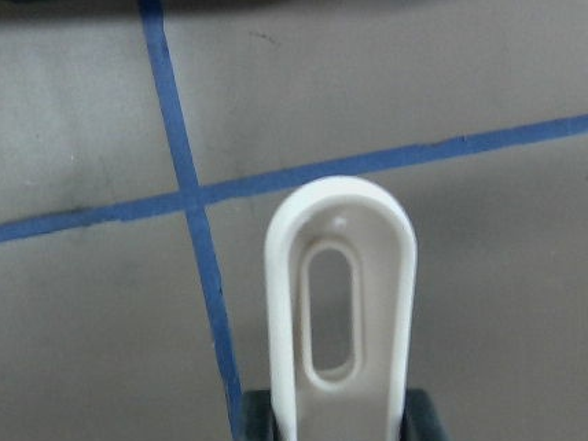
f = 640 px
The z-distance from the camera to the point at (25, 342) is 13.0in.
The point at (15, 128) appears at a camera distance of 12.5in.
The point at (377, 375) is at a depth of 5.8in.
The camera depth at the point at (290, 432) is 5.5in.
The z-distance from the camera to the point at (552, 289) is 14.0in.
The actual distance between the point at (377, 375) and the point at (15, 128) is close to 9.6in.
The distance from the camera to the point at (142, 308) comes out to 13.1in.
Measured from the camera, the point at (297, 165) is 13.1in away.
